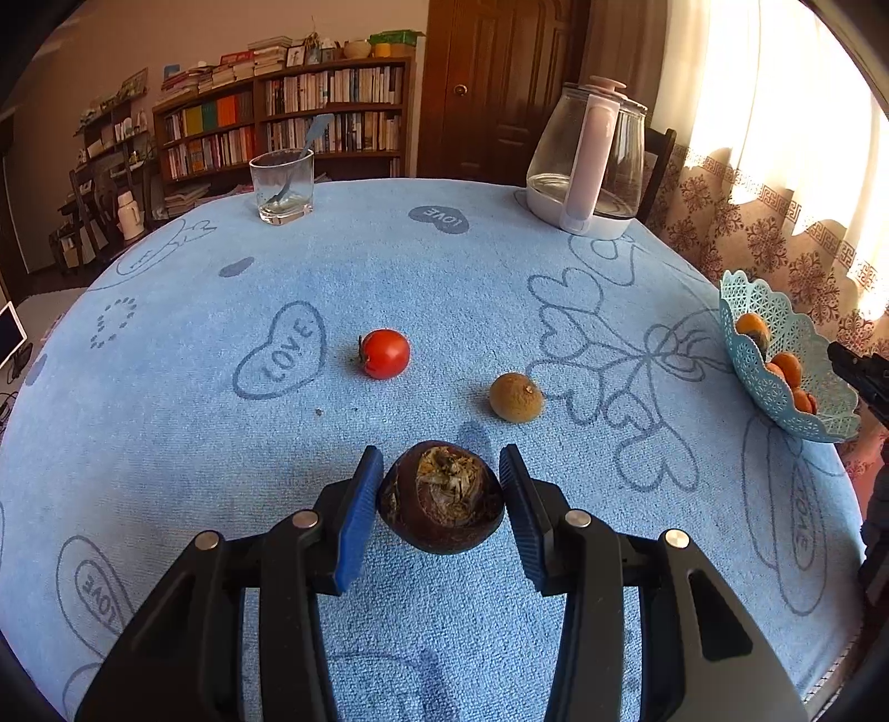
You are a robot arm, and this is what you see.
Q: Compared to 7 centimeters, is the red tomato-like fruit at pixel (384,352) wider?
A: No
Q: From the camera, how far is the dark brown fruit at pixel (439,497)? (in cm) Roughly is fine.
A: Approximately 10 centimeters
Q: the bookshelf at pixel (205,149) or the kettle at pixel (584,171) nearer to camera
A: The kettle
